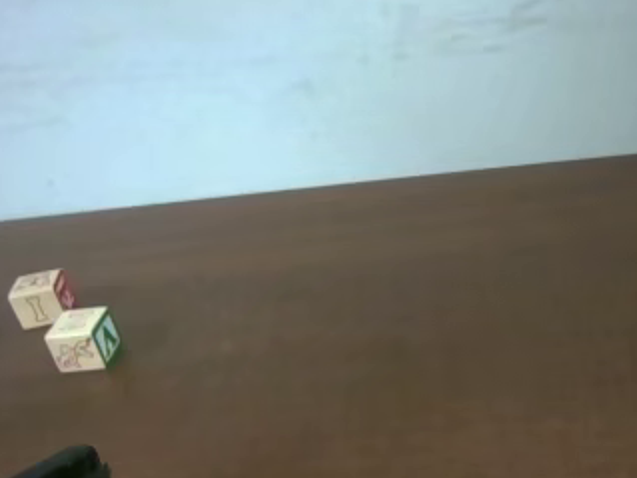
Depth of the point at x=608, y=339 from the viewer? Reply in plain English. I'd say 36.8cm.
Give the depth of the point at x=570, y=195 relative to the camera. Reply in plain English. Roughly 54.0cm from the viewpoint.
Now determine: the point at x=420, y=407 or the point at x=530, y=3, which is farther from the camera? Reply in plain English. The point at x=530, y=3 is further away.
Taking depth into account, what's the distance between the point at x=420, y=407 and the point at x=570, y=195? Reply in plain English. About 28.3cm, straight-line.
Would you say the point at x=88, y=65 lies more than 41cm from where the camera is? yes
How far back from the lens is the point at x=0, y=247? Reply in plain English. Roughly 64.1cm.
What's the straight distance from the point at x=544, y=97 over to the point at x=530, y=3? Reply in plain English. It comes to 8.6cm.
